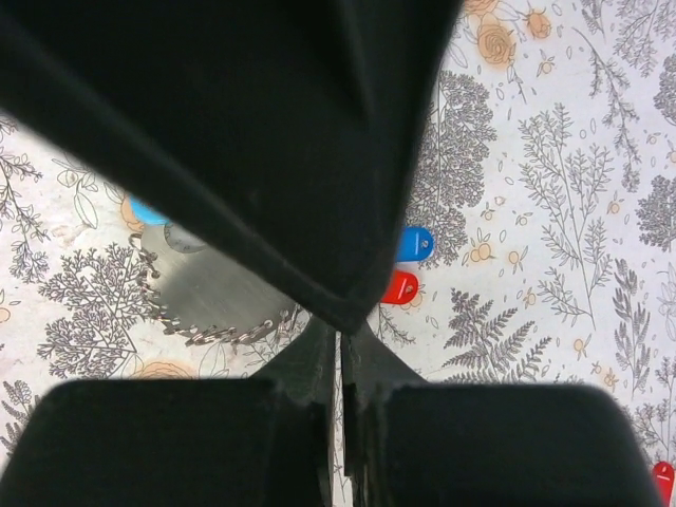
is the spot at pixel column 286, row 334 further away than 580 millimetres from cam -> No.
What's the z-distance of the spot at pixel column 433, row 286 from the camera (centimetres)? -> Around 27.5 centimetres.
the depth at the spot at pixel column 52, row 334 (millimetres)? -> Around 219 millimetres.
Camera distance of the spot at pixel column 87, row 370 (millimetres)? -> Around 224 millimetres.
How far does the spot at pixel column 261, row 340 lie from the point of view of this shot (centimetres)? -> Around 24.8 centimetres.
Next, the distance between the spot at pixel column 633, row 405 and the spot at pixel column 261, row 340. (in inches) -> Around 11.7 inches.
